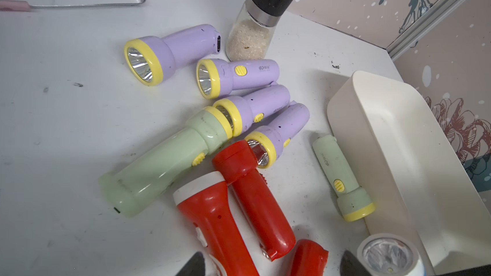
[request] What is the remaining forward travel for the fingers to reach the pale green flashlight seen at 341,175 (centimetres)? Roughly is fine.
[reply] About 17 cm.
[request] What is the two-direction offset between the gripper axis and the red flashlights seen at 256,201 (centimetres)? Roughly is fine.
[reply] 2 cm to the left, 5 cm down.
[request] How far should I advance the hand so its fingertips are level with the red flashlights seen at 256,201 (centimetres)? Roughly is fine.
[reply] About 10 cm.
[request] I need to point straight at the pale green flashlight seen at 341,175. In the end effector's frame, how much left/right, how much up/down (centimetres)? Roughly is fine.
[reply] 10 cm to the right, 7 cm down.
